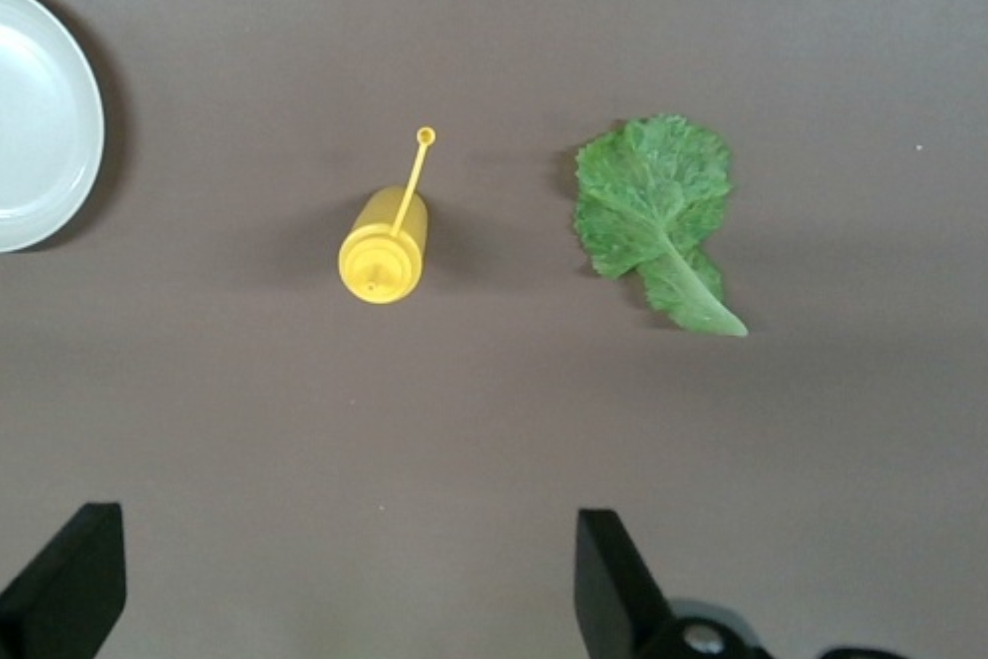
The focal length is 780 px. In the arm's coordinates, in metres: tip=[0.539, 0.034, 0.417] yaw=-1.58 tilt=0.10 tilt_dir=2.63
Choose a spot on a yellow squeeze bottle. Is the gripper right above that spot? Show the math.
Yellow squeeze bottle: at (384, 250)
Spot straight below the gripper: (408, 253)
Error right in the picture: about -0.013 m
Error up in the picture: about 0.002 m
Picture right, in the arm's axes = (cos(yaw), sin(yaw)) = (cos(-1.58), sin(-1.58)) = (-0.009, -1.000)
Picture up, in the arm's axes = (-sin(yaw), cos(yaw)) = (1.000, -0.009)
Move = error right * picture right + error up * picture up = -0.013 * (-0.009, -1.000) + 0.002 * (1.000, -0.009) = (0.002, 0.013) m
New position = tip + move = (0.539, 0.034) + (0.002, 0.013) = (0.541, 0.047) m
Length of the move = sqrt(0.002^2 + 0.013^2) = 0.013 m
Lined up (within 0.02 m)? 0.013 < 0.02, so yes
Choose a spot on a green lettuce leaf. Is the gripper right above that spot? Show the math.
Green lettuce leaf: at (653, 180)
Spot straight below the gripper: (408, 253)
Error right in the picture: about 0.167 m
Error up in the picture: about 0.025 m
Picture right, in the arm's axes = (cos(yaw), sin(yaw)) = (cos(-1.58), sin(-1.58)) = (-0.009, -1.000)
Picture up, in the arm's axes = (-sin(yaw), cos(yaw)) = (1.000, -0.009)
Move = error right * picture right + error up * picture up = 0.167 * (-0.009, -1.000) + 0.025 * (1.000, -0.009) = (0.023, -0.167) m
New position = tip + move = (0.539, 0.034) + (0.023, -0.167) = (0.562, -0.133) m
Length of the move = sqrt(0.023^2 + (-0.167)^2) = 0.169 m
Lined up (within 0.02 m)? 0.169 >= 0.02, so no
